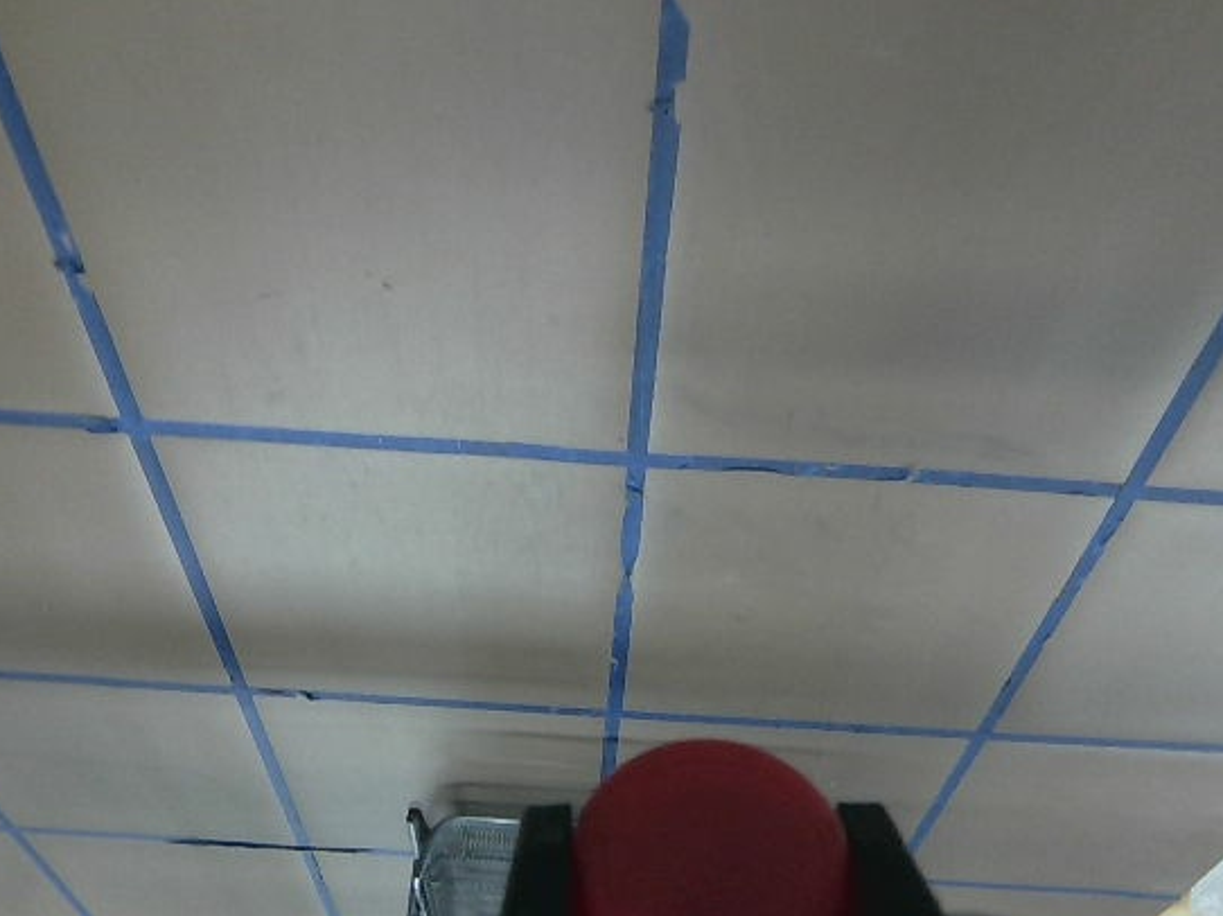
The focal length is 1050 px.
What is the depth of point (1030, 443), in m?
0.486
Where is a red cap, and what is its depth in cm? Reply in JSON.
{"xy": [711, 856], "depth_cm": 13.2}
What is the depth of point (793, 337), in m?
0.445
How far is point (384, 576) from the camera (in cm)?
57.9
